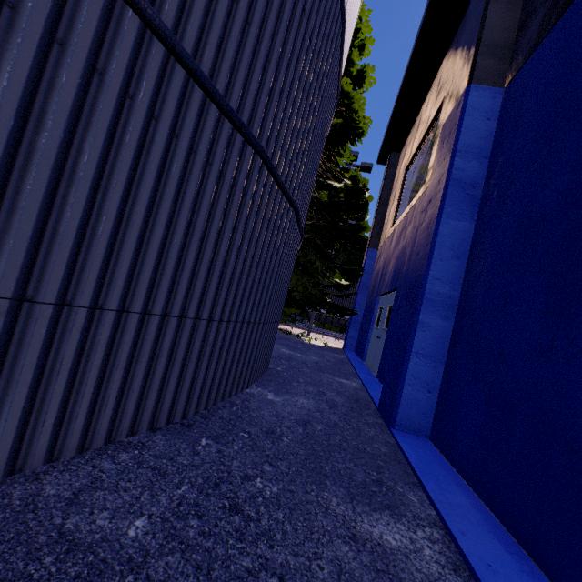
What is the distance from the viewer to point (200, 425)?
2.76 meters

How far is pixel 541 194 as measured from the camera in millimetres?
2760

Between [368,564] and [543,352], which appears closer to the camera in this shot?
[368,564]

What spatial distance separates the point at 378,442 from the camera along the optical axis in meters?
3.45

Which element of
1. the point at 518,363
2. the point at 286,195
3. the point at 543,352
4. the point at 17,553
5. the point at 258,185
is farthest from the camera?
the point at 286,195

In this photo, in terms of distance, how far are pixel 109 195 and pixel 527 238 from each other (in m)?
3.54

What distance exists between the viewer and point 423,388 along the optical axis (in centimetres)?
393

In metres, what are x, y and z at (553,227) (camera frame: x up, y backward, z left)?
(0.54, -2.49, -2.25)

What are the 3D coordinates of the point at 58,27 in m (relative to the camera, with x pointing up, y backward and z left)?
(1.31, -1.45, 1.15)

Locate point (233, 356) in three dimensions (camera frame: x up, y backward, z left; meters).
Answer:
(-0.79, -3.51, 0.70)

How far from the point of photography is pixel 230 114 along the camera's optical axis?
8.19 ft

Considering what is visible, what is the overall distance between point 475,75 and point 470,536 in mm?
5501

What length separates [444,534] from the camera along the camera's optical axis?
2.05 metres

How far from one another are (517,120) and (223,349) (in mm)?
4466

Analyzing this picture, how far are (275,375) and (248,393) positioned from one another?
1.50m

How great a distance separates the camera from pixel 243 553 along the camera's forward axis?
1493mm

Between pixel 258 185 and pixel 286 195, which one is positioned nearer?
pixel 258 185

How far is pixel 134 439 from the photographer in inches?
88.6

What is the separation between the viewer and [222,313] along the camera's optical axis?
3016 mm

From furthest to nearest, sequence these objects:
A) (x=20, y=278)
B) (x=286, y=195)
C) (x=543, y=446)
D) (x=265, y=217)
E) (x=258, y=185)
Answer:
1. (x=286, y=195)
2. (x=265, y=217)
3. (x=258, y=185)
4. (x=543, y=446)
5. (x=20, y=278)

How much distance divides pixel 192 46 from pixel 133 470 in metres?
2.94

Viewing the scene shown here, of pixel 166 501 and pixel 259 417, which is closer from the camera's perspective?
pixel 166 501

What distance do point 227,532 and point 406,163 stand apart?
1316 centimetres
